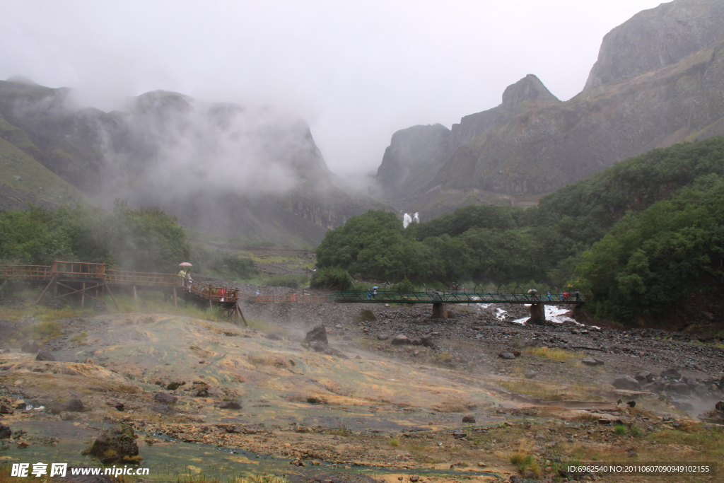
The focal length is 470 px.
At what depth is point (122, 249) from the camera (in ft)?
126

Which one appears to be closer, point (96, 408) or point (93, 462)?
point (93, 462)

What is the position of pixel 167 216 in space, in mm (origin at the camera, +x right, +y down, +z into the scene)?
(-23598, -2998, 57094)

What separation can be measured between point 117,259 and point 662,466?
3831 cm

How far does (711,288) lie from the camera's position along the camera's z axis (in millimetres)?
37250

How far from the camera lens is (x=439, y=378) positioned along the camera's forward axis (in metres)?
18.9

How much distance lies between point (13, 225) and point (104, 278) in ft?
52.0

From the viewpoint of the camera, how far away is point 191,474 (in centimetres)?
718

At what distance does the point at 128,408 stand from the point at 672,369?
71.9ft

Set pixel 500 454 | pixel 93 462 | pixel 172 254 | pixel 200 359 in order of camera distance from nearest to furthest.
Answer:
1. pixel 93 462
2. pixel 500 454
3. pixel 200 359
4. pixel 172 254

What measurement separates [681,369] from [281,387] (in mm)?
20200

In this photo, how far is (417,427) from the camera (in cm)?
1207

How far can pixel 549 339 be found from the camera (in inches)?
1255

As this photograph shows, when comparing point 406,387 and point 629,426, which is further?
point 406,387

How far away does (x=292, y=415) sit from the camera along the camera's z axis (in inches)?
487

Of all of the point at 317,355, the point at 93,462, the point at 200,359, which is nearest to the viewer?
the point at 93,462

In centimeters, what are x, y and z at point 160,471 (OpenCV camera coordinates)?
(-313, 358, 734)

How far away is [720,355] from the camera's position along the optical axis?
27625mm

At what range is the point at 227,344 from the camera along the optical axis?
19.4m

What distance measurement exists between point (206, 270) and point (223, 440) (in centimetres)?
7053

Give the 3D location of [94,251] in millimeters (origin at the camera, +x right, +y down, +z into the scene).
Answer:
(-20531, 759, 36156)

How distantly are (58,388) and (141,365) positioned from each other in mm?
3703

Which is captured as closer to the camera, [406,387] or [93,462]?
[93,462]
